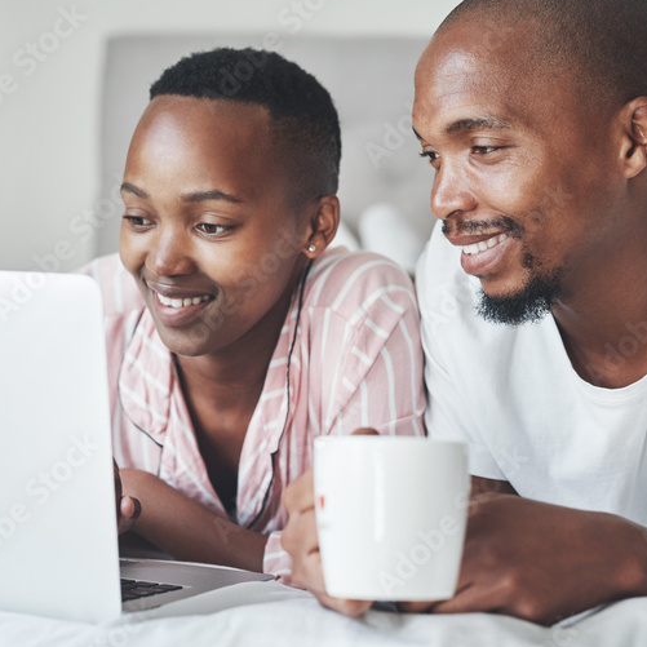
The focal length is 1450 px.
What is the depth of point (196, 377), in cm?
117.4
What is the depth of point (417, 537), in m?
0.722
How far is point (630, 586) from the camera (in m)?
0.820
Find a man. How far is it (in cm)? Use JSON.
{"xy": [646, 336], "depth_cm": 107.8}
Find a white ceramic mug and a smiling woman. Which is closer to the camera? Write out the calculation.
White ceramic mug: at (390, 515), depth ≈ 72.1 cm
Smiling woman: at (242, 309), depth ≈ 111.1 cm
Compare the depths: 72.1 < 111.1
Closer to the camera: white ceramic mug
